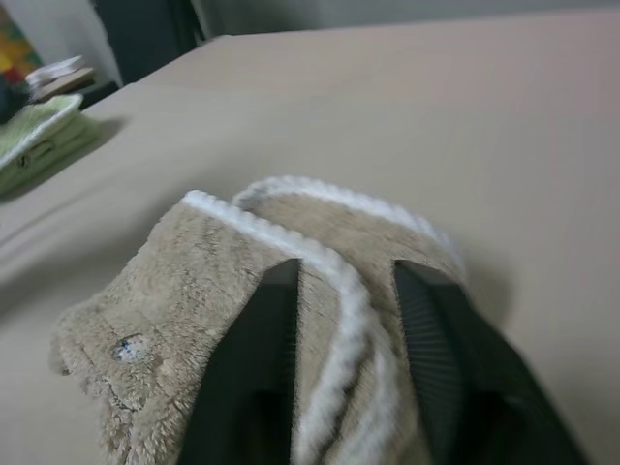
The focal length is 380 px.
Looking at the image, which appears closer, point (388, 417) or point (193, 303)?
point (388, 417)

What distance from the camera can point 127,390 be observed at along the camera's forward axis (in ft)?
0.461

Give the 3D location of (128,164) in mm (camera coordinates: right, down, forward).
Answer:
(-184, -71, 395)

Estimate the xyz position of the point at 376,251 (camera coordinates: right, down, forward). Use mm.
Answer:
(28, 7, 150)

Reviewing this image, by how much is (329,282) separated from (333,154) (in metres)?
0.158

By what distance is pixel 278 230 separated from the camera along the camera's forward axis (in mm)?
168

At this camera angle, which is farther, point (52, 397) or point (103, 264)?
point (103, 264)

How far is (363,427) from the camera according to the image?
10.6 cm

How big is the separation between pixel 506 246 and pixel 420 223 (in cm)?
4.8

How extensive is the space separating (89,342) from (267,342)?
136 millimetres

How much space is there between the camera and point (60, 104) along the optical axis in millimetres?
463

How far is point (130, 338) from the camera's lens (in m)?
0.161

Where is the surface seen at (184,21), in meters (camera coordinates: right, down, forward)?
(-0.267, -0.467, 0.838)

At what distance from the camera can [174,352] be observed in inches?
5.87

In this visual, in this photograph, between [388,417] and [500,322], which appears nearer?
[388,417]

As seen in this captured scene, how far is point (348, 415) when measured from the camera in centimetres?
11.1

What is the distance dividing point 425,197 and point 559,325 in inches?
3.70

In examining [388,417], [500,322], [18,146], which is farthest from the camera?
[18,146]

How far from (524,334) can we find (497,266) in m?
0.032

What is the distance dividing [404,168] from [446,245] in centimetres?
9.3

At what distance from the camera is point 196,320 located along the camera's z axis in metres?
0.157

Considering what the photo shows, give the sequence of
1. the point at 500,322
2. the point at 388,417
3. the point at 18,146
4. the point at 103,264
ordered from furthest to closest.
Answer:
the point at 18,146
the point at 103,264
the point at 500,322
the point at 388,417

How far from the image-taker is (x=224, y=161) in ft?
1.074
